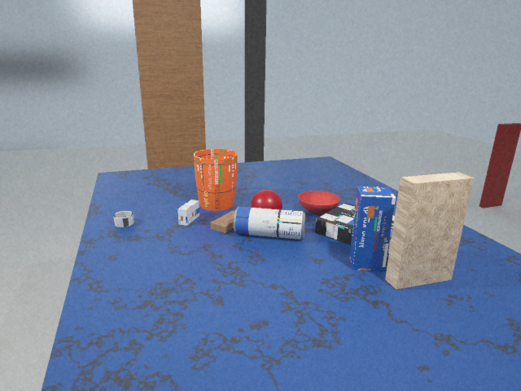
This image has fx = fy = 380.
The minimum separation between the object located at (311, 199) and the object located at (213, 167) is 145mm.
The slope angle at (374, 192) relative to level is 2°.
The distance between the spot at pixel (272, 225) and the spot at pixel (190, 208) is 185mm.
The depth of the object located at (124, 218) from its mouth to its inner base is 15mm.
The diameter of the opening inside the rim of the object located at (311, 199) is 89mm.
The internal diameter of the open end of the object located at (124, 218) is 34mm.
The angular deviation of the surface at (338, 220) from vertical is 89°.
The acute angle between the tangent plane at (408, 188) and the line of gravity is 1°.
